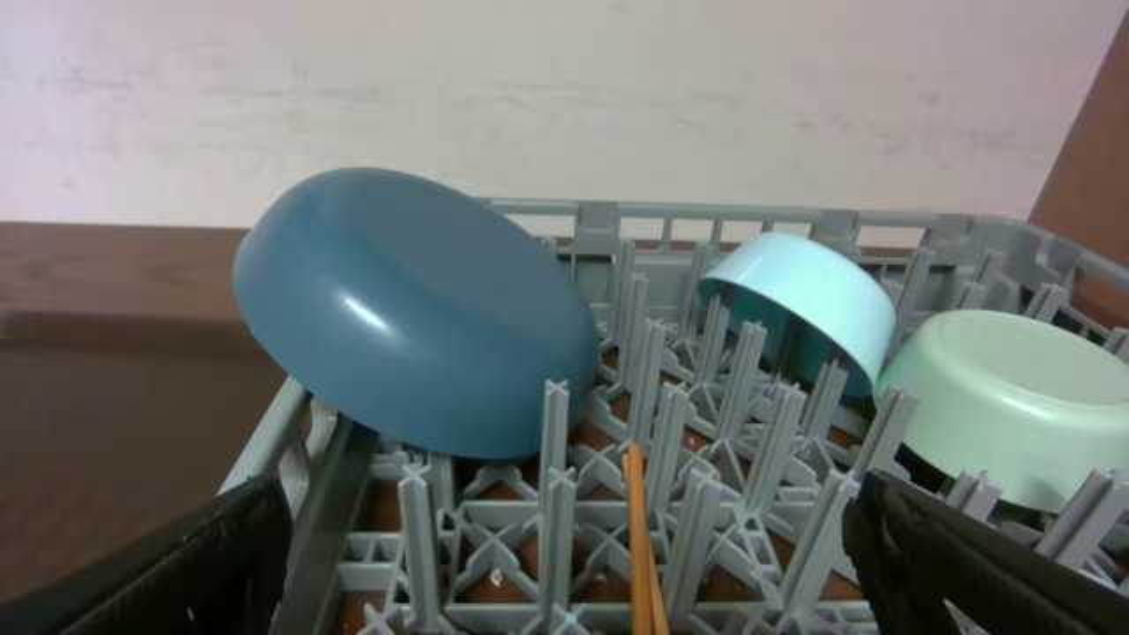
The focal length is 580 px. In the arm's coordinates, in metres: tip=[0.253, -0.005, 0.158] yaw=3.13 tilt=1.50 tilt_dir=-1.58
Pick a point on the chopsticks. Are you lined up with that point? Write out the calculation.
Chopsticks: at (639, 547)
Spot straight below the gripper: below the picture
Gap right in the picture ≈ 0.037 m
Gap up in the picture ≈ 0.106 m
Picture right, in the arm's axes = (cos(yaw), sin(yaw)) = (cos(3.13), sin(3.13)) = (-1.000, 0.012)
Picture up, in the arm's axes = (-sin(yaw), cos(yaw)) = (-0.012, -1.000)
Move = gap right · picture right + gap up · picture up = 0.037 · (-1.000, 0.012) + 0.106 · (-0.012, -1.000) = (-0.038, -0.106) m
Goal = tip + move = (0.253, -0.005) + (-0.038, -0.106) = (0.215, -0.111) m
Distance to move = √((-0.038)² + (-0.106)²) = 0.113 m
Lined up (within 0.02 m)? 0.113 ≥ 0.02, so no
